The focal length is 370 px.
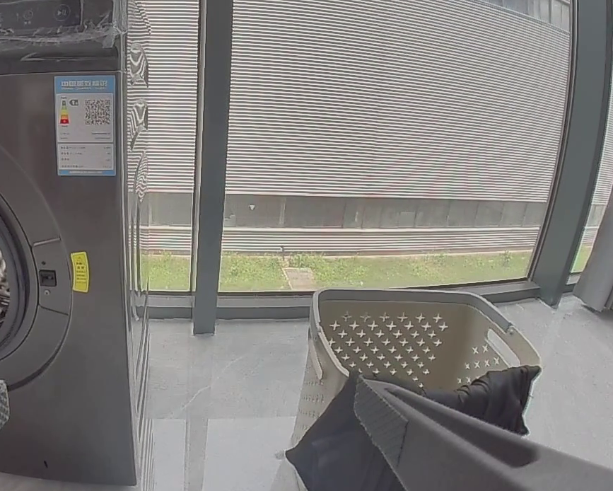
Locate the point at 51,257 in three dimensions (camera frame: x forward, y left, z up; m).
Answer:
(0.366, 0.297, -0.021)

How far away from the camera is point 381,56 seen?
1069mm

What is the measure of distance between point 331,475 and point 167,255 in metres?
0.81

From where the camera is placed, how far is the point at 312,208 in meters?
1.20

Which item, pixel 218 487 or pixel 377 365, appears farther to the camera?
pixel 377 365

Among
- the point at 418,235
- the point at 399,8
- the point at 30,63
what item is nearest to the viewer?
the point at 30,63

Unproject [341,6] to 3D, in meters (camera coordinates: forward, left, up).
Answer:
(0.970, -0.142, 0.679)

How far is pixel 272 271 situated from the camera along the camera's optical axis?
123.8 cm

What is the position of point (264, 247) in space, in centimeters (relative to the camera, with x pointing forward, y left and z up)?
(119.5, 13.4, -0.9)

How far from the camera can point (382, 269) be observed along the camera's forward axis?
1390 mm

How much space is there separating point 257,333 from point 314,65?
81.7cm

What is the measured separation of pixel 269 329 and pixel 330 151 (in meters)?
0.58

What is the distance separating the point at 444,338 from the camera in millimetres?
815

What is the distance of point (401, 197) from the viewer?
4.229 feet

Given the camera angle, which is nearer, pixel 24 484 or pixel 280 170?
pixel 24 484

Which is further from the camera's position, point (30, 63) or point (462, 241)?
point (462, 241)

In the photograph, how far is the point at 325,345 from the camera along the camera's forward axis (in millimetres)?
576

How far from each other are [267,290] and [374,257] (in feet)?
1.30

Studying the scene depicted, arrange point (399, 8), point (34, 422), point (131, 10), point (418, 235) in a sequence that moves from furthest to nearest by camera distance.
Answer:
point (418, 235), point (399, 8), point (34, 422), point (131, 10)

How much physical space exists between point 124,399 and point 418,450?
1.699ft

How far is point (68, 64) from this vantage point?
0.941 feet

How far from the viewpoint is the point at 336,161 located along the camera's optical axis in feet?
3.78

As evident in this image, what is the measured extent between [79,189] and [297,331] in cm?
93.9
